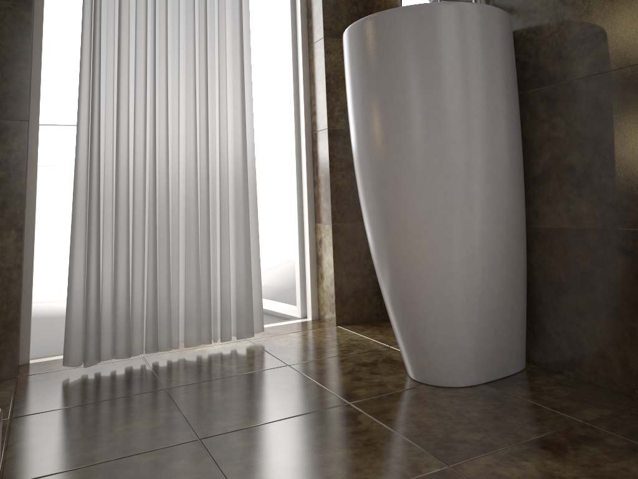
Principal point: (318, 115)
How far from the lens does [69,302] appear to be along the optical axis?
1.51 metres

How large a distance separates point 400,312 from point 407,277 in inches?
3.9

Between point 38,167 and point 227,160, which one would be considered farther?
point 38,167

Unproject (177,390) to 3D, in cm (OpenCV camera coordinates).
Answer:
(-35, 67, 132)

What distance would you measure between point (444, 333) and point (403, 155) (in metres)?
0.42

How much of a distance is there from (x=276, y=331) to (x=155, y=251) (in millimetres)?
547

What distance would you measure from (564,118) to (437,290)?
53 centimetres

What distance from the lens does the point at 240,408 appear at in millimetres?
1187

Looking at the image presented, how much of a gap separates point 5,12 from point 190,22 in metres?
0.54

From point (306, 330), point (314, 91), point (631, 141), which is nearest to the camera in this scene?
point (631, 141)

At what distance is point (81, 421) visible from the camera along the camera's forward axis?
1.15 metres

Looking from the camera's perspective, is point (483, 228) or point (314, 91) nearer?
point (483, 228)

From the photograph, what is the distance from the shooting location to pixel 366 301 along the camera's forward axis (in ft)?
6.56

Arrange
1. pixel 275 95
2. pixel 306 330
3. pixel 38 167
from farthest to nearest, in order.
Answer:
pixel 38 167 → pixel 275 95 → pixel 306 330

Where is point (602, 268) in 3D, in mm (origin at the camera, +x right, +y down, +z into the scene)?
(652, 352, 1240)

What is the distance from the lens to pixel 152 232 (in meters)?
1.64

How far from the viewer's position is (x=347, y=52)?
4.71 ft

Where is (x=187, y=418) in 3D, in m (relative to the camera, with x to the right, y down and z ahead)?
(-0.28, 0.64, 1.15)

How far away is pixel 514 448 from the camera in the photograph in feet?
3.12

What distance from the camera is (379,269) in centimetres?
136

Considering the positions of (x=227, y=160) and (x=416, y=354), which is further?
(x=227, y=160)

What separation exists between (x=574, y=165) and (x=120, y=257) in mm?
1271

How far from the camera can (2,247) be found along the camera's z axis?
151 cm
